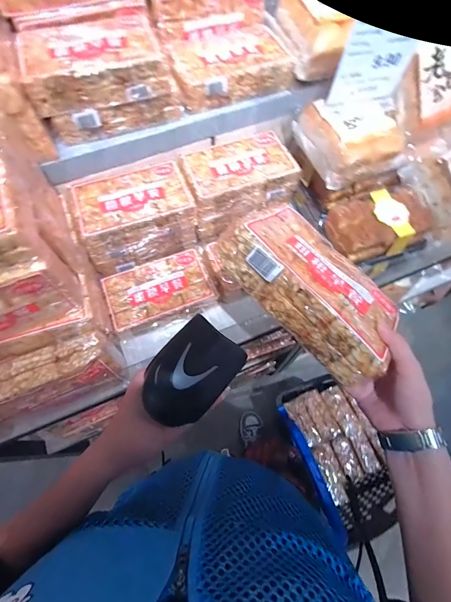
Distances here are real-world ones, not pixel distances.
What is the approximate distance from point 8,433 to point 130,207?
0.499 m

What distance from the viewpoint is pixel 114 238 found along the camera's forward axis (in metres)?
0.614

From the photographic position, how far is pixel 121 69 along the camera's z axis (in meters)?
0.522

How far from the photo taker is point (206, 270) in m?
0.702

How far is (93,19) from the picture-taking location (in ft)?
1.863

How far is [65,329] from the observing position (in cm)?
53.1

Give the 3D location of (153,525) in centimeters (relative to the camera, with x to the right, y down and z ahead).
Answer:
(-6.5, 20.3, 28.1)

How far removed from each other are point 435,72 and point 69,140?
696mm

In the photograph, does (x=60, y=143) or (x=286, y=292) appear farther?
(x=60, y=143)

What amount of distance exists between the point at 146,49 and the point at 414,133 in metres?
0.539

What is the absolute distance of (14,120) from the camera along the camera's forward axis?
50.7 centimetres

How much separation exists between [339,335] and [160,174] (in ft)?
1.683

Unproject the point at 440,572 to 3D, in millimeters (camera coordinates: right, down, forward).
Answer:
(212, 267, 307)

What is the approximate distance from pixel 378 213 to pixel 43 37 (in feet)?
2.281

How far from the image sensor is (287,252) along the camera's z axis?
0.382 m

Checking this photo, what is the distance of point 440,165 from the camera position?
65.2 centimetres

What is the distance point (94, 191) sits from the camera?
2.088ft

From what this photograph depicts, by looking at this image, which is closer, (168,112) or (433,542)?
(433,542)

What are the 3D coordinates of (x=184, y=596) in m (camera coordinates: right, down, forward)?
(-0.028, 0.198, 0.210)

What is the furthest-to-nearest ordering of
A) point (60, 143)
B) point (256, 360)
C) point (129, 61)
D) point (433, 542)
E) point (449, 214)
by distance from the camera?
1. point (256, 360)
2. point (449, 214)
3. point (60, 143)
4. point (129, 61)
5. point (433, 542)

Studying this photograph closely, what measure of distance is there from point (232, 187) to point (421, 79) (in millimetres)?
399

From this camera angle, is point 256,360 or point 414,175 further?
point 256,360

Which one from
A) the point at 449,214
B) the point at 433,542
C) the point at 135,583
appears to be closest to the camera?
the point at 135,583
